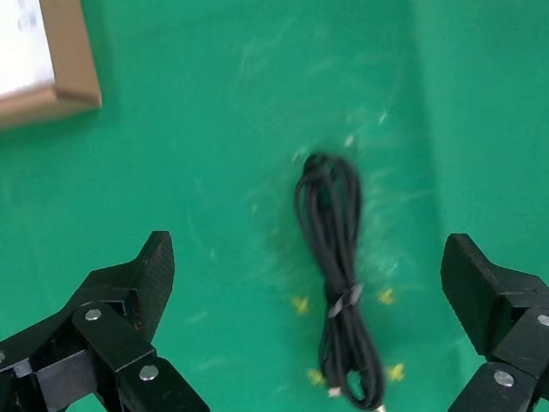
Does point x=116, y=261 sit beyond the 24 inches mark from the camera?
no
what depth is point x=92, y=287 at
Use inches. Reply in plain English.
In this image, the depth of point x=92, y=287 is roughly 4.7 inches.
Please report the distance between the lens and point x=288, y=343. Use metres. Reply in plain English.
Relative to the camera, point x=288, y=343 sits at a depth of 0.320 metres.
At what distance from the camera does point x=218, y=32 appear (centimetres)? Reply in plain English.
Seen from the camera, point x=218, y=32 lies at a depth of 28.9 centimetres.
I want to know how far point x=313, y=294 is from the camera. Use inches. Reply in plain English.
Point x=313, y=294 sits 12.2 inches from the camera.
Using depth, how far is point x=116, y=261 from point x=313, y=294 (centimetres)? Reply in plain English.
Taking depth into account, point x=116, y=261 and point x=313, y=294 are 15.6 centimetres apart.
